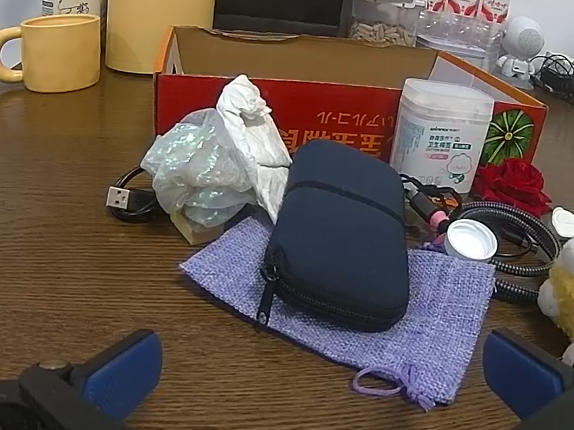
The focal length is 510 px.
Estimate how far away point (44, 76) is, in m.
0.48
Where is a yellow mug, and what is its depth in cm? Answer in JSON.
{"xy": [56, 61], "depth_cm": 47.6}
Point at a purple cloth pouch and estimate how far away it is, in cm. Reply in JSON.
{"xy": [435, 332], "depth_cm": 23.0}
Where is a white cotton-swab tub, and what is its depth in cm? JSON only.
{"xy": [440, 142], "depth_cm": 34.6}
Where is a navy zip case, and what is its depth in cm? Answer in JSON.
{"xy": [340, 248], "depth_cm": 23.6}
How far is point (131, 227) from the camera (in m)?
0.29
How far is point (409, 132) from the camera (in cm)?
34.7
